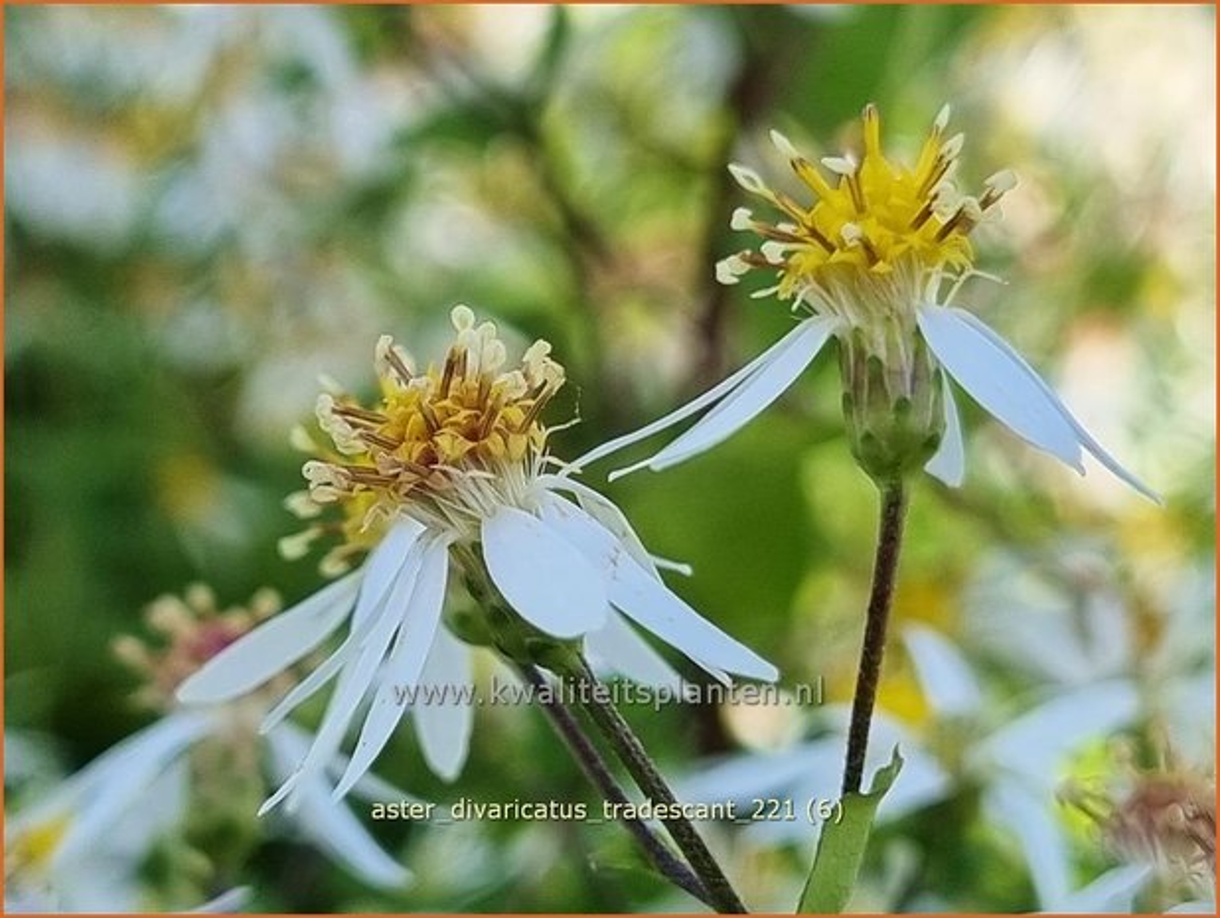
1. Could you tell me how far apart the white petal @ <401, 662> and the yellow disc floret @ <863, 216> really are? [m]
0.022 m
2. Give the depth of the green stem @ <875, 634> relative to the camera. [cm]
8.1 cm
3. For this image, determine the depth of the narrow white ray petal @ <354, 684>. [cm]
8.1 cm
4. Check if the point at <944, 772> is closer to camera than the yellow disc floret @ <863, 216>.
no
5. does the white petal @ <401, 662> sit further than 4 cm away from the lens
yes
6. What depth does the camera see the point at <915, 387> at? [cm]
8.3 cm
